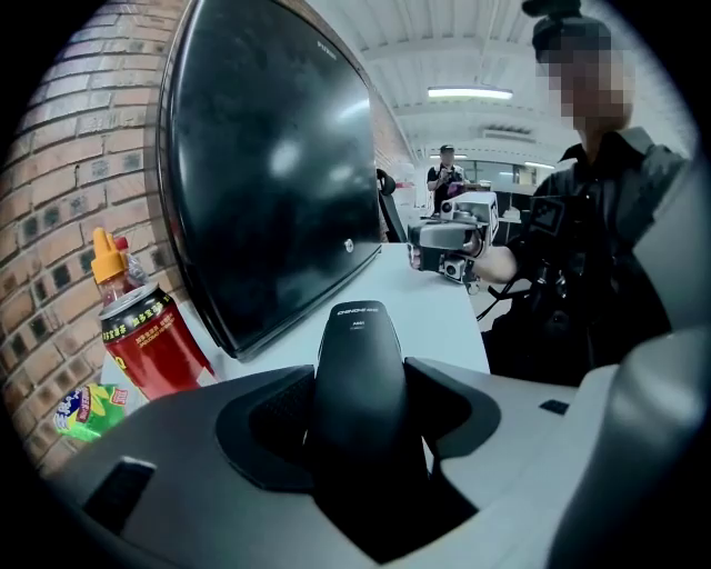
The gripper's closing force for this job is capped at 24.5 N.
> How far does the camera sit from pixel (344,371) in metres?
0.094 meters.
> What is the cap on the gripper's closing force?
24.5 N
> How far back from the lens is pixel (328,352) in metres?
Around 0.103 meters.
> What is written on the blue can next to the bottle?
The can is red, not blue, and has yellow Chinese characters on it.
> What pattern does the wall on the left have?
It has a pattern of reddish-brown and grey bricks with pale lines between them.
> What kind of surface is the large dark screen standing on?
A white tabletop
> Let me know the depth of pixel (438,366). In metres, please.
I'd say 0.084 meters.
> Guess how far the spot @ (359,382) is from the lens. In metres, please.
The spot @ (359,382) sits about 0.087 meters away.
